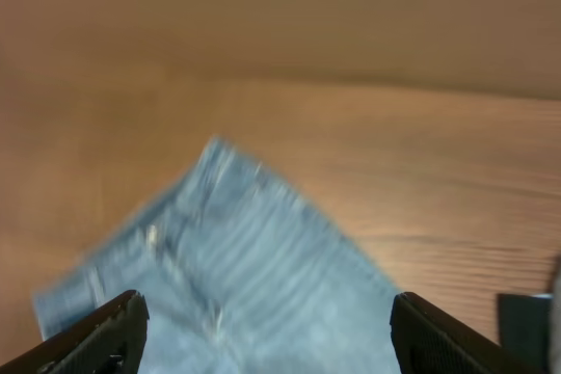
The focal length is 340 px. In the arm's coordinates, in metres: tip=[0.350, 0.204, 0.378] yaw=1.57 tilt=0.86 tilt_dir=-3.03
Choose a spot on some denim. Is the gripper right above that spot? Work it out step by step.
Denim: pixel (267, 294)
Going straight down, the gripper lands at: (308, 332)
Error right in the image ≈ -0.054 m
Error up in the image ≈ 0.049 m
Image right, in the arm's axes = (cos(yaw), sin(yaw)) = (cos(1.57), sin(1.57)) = (0.001, 1.000)
Image up, in the arm's axes = (-sin(yaw), cos(yaw)) = (-1.000, 0.001)
Move = error right × image right + error up × image up = -0.054 × (0.001, 1.000) + 0.049 × (-1.000, 0.001) = (-0.049, -0.054) m
Target = tip + move = (0.350, 0.204) + (-0.049, -0.054) = (0.301, 0.150) m
Distance to move = √((-0.049)² + (-0.054)²) = 0.073 m
Lined up (within 0.02 m)? 0.073 ≥ 0.02, so no
